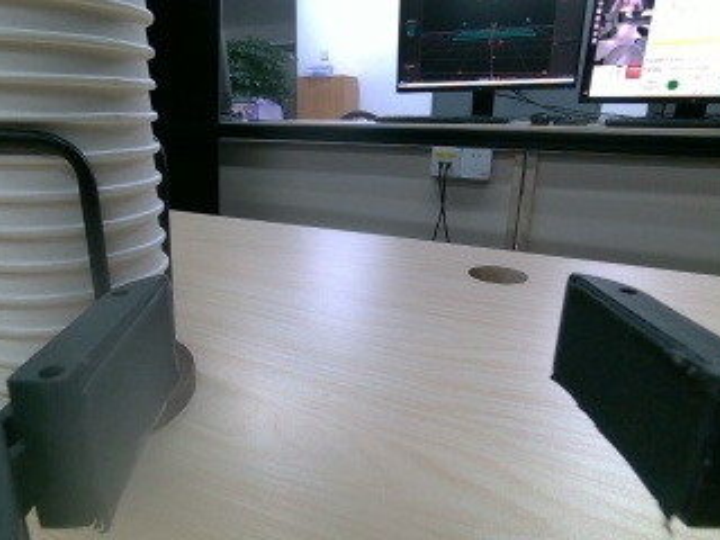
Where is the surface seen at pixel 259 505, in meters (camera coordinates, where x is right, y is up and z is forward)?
(-0.036, -0.085, 0.174)

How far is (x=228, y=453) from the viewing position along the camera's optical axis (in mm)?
199

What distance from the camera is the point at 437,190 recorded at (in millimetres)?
1507

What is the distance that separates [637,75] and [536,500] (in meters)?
1.60

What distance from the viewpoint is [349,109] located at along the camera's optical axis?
466.2 cm

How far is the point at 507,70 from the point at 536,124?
301 mm

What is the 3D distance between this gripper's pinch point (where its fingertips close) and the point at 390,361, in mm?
177

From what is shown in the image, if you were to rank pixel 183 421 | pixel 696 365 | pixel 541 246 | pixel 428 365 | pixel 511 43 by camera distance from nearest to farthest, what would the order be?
pixel 696 365
pixel 183 421
pixel 428 365
pixel 541 246
pixel 511 43

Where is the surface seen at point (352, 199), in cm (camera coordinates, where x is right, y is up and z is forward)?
(-2.9, 23.7, 164.1)

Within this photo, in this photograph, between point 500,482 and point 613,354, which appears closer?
point 613,354

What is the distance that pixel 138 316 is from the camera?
0.08 metres

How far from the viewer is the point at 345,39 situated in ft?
15.13

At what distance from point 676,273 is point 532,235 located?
99.0cm

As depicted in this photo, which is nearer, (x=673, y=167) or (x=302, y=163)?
(x=673, y=167)

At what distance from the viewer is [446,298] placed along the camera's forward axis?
0.39 m

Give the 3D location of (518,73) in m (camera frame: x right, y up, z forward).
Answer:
(0.511, 0.639, 1.621)

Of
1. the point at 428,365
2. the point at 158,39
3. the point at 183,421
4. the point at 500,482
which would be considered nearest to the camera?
the point at 500,482

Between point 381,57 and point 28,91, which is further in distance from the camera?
point 381,57

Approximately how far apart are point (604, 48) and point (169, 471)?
5.494 ft

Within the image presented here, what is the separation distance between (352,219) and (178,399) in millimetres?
1457

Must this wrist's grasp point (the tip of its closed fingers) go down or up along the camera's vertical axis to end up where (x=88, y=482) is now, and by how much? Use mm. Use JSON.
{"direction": "down", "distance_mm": 24}

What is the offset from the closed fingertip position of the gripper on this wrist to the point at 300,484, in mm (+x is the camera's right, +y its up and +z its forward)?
(-23, -76, 72)

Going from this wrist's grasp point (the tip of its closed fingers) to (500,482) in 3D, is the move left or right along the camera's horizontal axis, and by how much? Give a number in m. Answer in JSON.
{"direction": "right", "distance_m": 0.053}

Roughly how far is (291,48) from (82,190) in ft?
17.28

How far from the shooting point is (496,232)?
4.829 ft

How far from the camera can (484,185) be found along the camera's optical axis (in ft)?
4.75

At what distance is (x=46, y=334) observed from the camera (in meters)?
0.18
